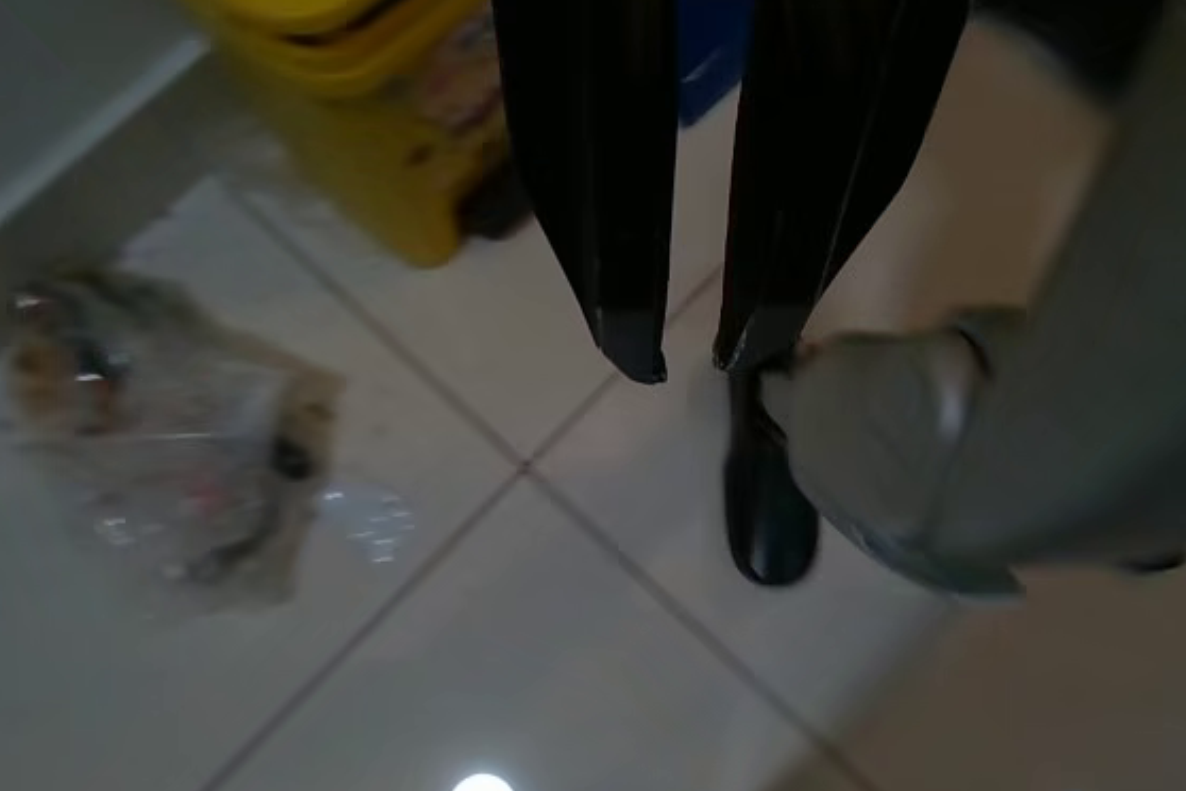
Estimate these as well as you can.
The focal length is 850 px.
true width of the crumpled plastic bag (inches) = 8.5
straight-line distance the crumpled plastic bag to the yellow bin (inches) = 10.7
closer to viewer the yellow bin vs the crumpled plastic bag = yellow bin
